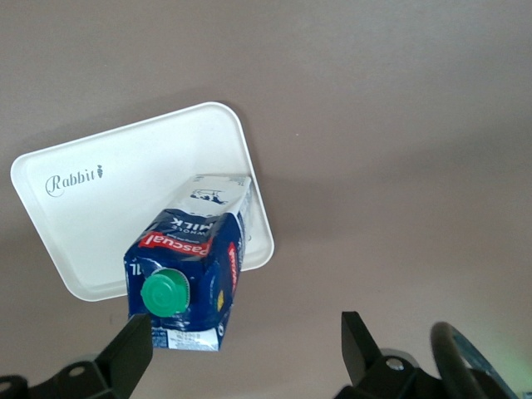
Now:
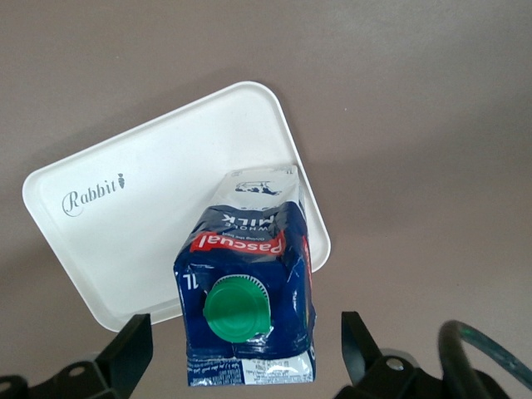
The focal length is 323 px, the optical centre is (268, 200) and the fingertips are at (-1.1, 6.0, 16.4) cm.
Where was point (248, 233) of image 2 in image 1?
[188, 235]
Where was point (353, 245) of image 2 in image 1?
[294, 249]
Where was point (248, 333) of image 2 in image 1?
[170, 311]
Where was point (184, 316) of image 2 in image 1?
[128, 294]
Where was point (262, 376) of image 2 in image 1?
[181, 343]
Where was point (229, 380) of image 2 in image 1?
[157, 344]
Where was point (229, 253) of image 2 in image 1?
[167, 251]
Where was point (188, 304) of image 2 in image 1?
[132, 286]
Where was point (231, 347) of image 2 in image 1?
[159, 319]
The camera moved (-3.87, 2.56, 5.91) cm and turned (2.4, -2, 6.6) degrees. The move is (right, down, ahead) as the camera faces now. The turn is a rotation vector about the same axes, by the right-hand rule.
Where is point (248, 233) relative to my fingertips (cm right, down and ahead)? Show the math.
Match in image 1: (188, 235)
Lens distortion: small
Without the rotation = (188, 235) rotated by (-2.4, 2, -6.6) degrees = (205, 257)
Shift in x = 205 − 248 = -43 px
Pixels from centre = 205 − 268 = -63 px
Depth = (focal length × move right − pixels from centre × move ahead) ÷ shift = (323 × (-3.87) − (-63) × 5.91) ÷ (-43) = (-1250.01 − (-372.33)) ÷ (-43) = -877.68 ÷ (-43) = 20.4 cm
Right of the camera = (x − centre x) × depth ÷ focal length = (248 − 268) × 20.4 ÷ 323 = -1.3 cm
Down from the camera = (y − centre y) × depth ÷ focal length = (233 − 200) × 20.4 ÷ 323 = 2.1 cm
Offset = (right, down, depth) − fingertips = (-1.3, 2.1, 20.4) − (-1.1, 6.0, 16.4) = (-0.2, -3.9, 4.0) cm
If I closed now, would that point be between the fingertips? no
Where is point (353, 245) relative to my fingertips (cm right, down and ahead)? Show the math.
Match in image 1: (294, 249)
Lens distortion: small
Without the rotation = (294, 249) rotated by (-2.4, 2, -6.6) degrees = (312, 259)
Shift in x = 312 − 353 = -41 px
Pixels from centre = 312 − 268 = 44 px
Depth = (focal length × move right − pixels from centre × move ahead) ÷ shift = (323 × (-3.87) − 44 × 5.91) ÷ (-41) = (-1250.01 − 260.04) ÷ (-41) = -1510.05 ÷ (-41) = 36.8 cm
Right of the camera = (x − centre x) × depth ÷ focal length = (353 − 268) × 36.8 ÷ 323 = 9.7 cm
Down from the camera = (y − centre y) × depth ÷ focal length = (245 − 200) × 36.8 ÷ 323 = 5.1 cm
Offset = (right, down, depth) − fingertips = (9.7, 5.1, 36.8) − (-1.1, 6.0, 16.4) = (10.8, -0.9, 20.4) cm
If I closed now, would that point be between the fingertips? no
